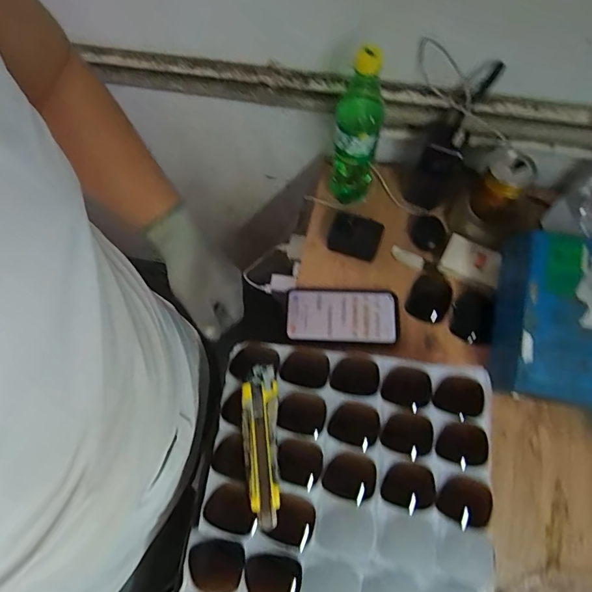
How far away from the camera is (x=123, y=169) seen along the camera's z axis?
1.379 feet

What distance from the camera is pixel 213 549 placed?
1.443 feet

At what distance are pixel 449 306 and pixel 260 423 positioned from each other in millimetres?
346

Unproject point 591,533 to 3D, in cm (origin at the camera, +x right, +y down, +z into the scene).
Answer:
(35.2, 28.3, 49.2)

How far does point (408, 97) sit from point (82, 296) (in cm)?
49.2

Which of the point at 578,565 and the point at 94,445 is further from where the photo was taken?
the point at 578,565

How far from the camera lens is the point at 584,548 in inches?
19.14

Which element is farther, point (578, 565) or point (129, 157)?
point (578, 565)

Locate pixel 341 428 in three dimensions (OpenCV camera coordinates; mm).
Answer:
(55, 160, 499)

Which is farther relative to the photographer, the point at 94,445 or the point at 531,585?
the point at 531,585

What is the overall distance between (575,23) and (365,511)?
22.26 inches

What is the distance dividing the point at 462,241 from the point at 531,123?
17.7cm

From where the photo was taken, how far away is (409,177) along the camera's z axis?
72.5 centimetres

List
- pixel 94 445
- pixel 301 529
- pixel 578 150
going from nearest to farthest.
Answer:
pixel 94 445
pixel 301 529
pixel 578 150

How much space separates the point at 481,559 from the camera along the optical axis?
402 millimetres

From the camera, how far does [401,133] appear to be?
621 mm

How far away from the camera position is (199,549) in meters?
0.44

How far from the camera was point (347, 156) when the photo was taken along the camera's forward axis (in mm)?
567

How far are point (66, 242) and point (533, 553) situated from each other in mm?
584

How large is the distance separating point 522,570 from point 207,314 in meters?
0.47

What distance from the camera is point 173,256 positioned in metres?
0.46

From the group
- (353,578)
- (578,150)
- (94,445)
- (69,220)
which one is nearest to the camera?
(69,220)

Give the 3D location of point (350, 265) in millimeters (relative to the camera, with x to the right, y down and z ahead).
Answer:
(83, -47, 630)
